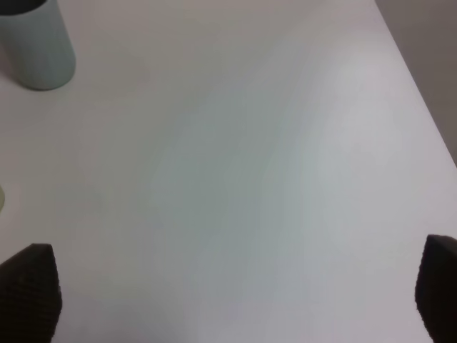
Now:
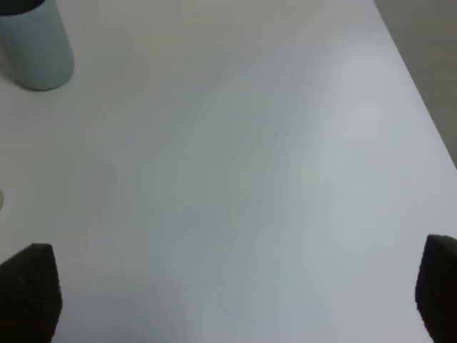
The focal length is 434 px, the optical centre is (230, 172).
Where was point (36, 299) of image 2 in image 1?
on the gripper
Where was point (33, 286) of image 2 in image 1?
on the gripper
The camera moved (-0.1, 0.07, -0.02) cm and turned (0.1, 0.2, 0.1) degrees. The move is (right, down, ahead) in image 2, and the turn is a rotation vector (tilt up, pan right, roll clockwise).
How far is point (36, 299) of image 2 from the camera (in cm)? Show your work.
Same point in image 1: it moves with the camera, so can't triangulate
Depth ≈ 10.6 cm
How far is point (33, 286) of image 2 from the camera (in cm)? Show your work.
Same point in image 1: it moves with the camera, so can't triangulate
Depth ≈ 10.5 cm
